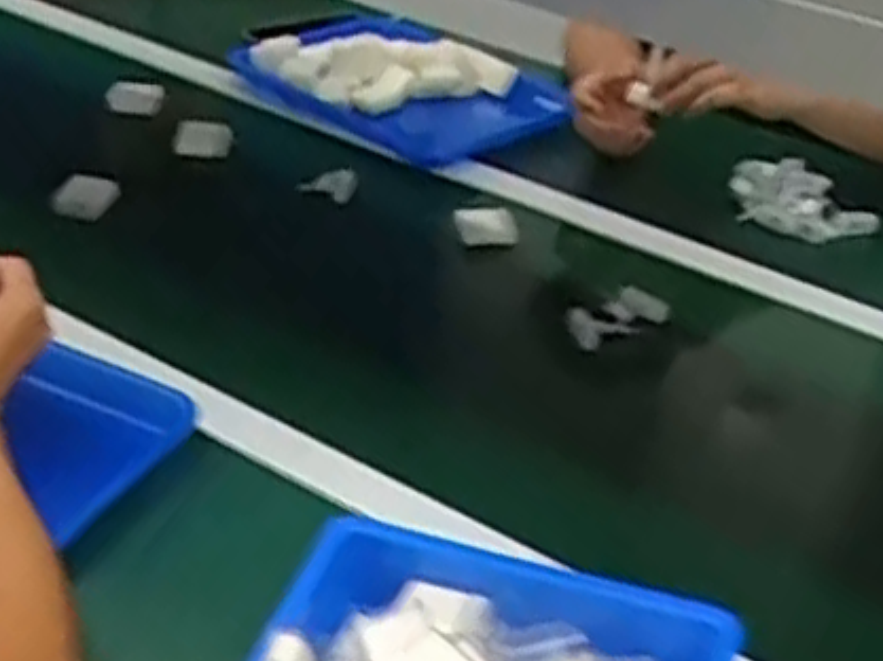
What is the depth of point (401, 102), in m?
1.244
